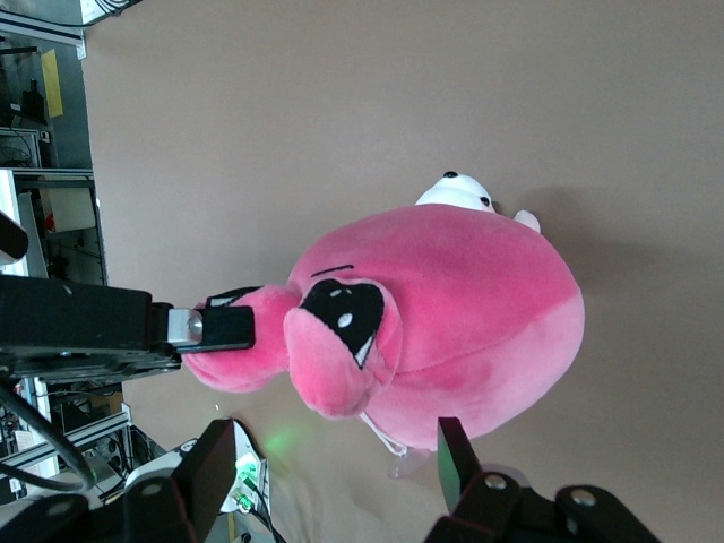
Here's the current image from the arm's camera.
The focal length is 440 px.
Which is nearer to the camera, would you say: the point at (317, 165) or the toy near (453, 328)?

the toy near (453, 328)

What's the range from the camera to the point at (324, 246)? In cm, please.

24.3 cm

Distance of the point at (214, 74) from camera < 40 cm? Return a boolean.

false

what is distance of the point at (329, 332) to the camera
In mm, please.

189 mm

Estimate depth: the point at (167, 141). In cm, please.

102.4 cm

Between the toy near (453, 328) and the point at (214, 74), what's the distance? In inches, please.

33.9 in

